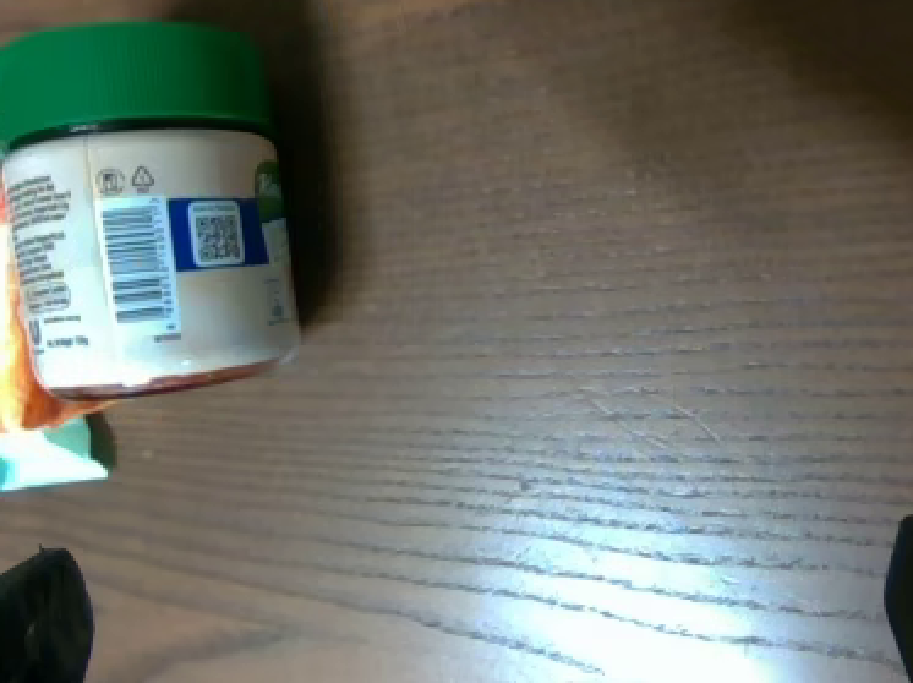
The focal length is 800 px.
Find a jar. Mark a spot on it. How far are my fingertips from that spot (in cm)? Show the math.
Where the fingertips would meet: pixel (465, 604), depth ≈ 9.5 cm
Jar: pixel (140, 170), depth ≈ 18.0 cm
Ahead = object depth − fingertip depth = 18.0 − 9.5 = 8.5 cm
Right of the fingertips ≈ -7.4 cm
Down from the fingertips ≈ -6.7 cm
Distance = √(ahead² + right² + down²) = √(8.5² + (-7.4)² + (-6.7)²) = 13.1 cm
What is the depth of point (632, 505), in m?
0.205
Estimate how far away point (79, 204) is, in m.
0.177
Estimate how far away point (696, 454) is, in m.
0.198
